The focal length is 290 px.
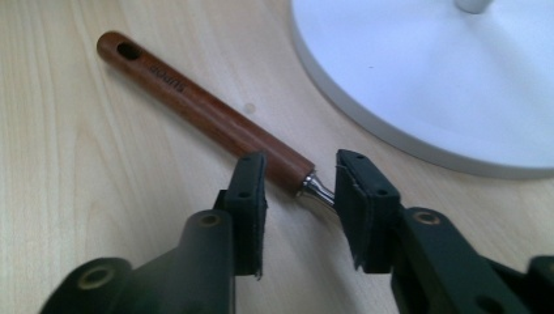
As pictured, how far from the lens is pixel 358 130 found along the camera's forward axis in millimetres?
141

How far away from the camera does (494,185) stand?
0.424 ft

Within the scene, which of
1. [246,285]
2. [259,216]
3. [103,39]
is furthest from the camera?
[103,39]

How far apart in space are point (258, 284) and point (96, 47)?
142 mm

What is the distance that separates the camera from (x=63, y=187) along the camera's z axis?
12.6 centimetres

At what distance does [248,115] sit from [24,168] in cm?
10.6

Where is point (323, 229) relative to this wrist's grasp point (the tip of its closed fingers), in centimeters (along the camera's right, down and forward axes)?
(1.1, 2.4, 0.8)

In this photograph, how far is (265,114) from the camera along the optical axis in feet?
0.473

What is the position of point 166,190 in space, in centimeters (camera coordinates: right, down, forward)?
(-4.9, 1.5, 12.7)

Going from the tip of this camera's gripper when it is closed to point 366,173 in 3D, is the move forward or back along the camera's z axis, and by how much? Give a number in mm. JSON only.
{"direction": "back", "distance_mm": 31}

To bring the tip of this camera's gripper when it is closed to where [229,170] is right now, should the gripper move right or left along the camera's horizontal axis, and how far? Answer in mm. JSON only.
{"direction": "left", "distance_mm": 31}

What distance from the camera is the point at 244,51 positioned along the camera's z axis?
161mm

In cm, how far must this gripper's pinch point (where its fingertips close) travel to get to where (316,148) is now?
2.8

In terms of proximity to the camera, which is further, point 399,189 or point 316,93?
point 316,93

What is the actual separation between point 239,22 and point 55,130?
0.114 meters

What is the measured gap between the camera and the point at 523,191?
12.8cm

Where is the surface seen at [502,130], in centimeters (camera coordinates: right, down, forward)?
(10.3, -1.2, 12.8)

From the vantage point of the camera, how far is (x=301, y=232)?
12.0 cm

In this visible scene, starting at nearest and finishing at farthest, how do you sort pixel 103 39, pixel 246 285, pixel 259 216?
pixel 259 216
pixel 246 285
pixel 103 39

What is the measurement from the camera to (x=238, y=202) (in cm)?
7.0

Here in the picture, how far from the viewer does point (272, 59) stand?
159 millimetres

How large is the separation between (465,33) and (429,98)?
0.173 ft

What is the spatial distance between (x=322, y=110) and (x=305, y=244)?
0.067 meters

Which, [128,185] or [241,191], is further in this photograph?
[128,185]

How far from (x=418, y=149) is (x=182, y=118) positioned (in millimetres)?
112

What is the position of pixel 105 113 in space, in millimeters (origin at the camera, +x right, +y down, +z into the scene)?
(-86, -22, 142)

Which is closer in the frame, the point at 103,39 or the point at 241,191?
the point at 241,191
